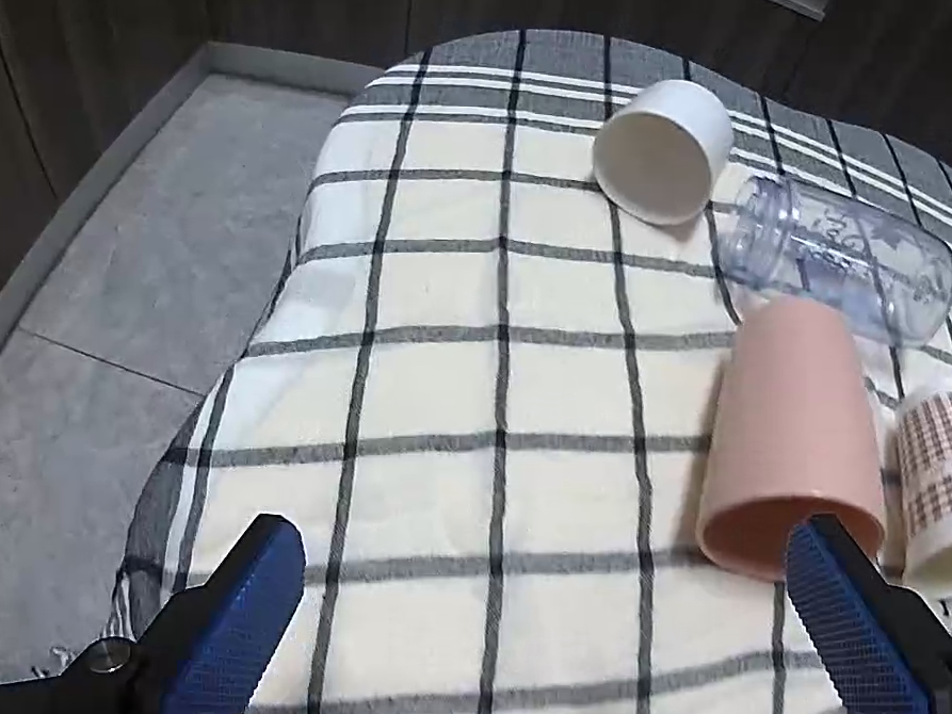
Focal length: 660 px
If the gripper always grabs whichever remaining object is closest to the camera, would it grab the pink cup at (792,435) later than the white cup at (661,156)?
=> no
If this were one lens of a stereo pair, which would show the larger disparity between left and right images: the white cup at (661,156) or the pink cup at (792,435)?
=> the pink cup
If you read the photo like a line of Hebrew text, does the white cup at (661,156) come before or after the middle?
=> before
